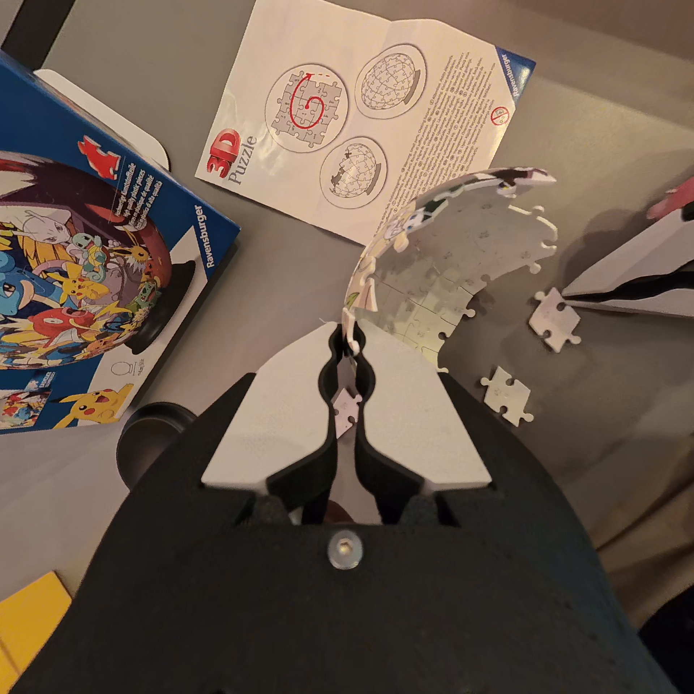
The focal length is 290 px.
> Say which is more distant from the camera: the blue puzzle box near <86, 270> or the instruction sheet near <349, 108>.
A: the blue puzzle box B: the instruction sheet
B
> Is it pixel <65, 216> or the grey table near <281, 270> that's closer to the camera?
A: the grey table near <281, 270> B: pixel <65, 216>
B
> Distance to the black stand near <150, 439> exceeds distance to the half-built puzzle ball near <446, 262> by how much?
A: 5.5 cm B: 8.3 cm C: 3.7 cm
A
